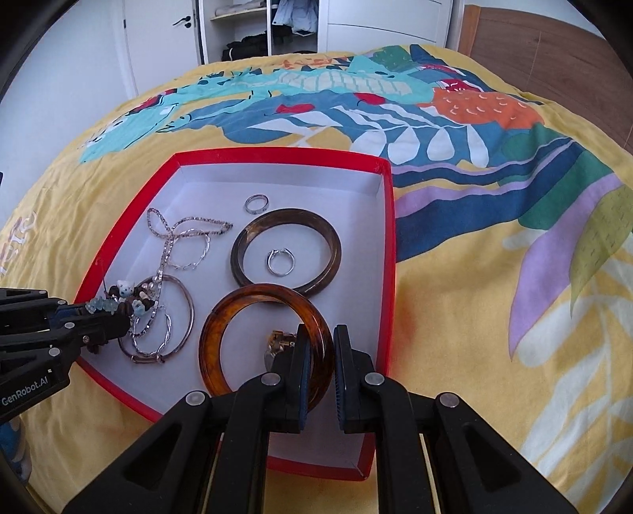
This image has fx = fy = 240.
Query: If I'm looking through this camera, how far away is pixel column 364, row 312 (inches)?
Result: about 5.5 inches
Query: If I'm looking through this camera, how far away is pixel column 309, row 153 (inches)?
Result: about 7.1 inches
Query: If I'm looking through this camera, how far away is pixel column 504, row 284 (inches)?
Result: about 5.2 inches
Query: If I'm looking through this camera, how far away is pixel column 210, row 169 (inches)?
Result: about 7.9 inches
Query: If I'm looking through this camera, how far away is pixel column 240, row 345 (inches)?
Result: about 5.2 inches
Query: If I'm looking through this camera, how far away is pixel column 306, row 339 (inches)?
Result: about 4.1 inches
